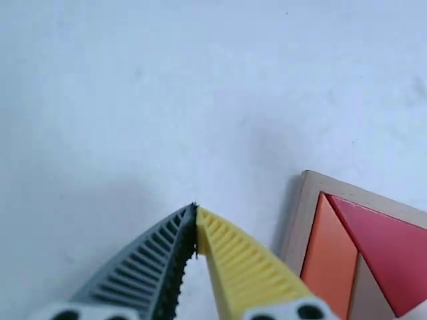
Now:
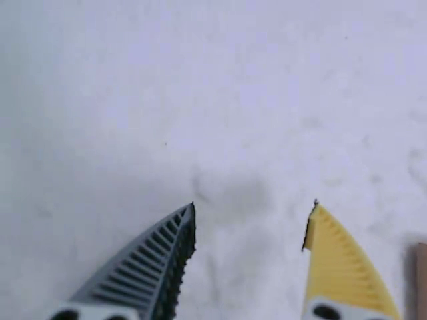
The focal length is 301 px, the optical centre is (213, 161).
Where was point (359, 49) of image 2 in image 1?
[362, 153]
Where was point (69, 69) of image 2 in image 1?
[115, 129]
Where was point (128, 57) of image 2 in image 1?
[168, 127]
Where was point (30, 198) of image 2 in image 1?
[54, 240]
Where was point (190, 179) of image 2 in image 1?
hidden
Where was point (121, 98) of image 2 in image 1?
[156, 161]
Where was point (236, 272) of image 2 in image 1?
out of view
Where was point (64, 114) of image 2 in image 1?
[103, 167]
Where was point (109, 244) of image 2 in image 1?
hidden
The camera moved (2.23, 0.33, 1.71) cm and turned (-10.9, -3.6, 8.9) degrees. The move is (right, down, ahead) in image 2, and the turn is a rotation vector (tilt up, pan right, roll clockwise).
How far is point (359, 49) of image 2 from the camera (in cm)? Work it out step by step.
Match in image 1: (362, 153)
Lens distortion: small
With the camera's turn undone = (362, 153) rotated by (10.9, 3.6, -8.9) degrees = (384, 67)
Disparity in x = 384 - 359 = 25 px
Pixels from centre = 384 - 213 = 171 px
Depth = (focal length × move right - pixels from centre × move ahead) / disparity = (301 × 2.23 - 171 × 1.71) / 25 = (671.23 - 292.41) / 25 = 378.82 / 25 = 15.2 cm
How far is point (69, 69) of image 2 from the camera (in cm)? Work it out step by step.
Match in image 1: (115, 129)
Lens distortion: small
With the camera's turn undone = (115, 129) rotated by (10.9, 3.6, -8.9) degrees = (124, 85)
Disparity in x = 124 - 69 = 55 px
Pixels from centre = 124 - 213 = -89 px
Depth = (focal length × move right - pixels from centre × move ahead) / disparity = (301 × 2.23 - (-89) × 1.71) / 55 = (671.23 - (-152.19)) / 55 = 823.42 / 55 = 15.0 cm
